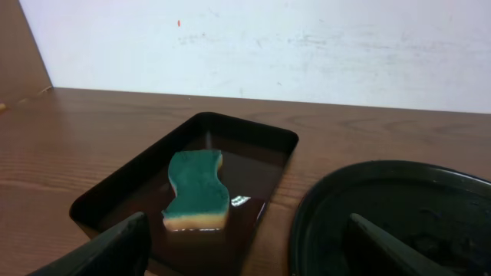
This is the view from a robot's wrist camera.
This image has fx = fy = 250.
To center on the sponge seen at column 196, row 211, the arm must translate left.
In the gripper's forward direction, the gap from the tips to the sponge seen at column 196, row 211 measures 13.7 centimetres.
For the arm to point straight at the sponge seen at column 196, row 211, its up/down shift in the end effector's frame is 11.7 centimetres down.
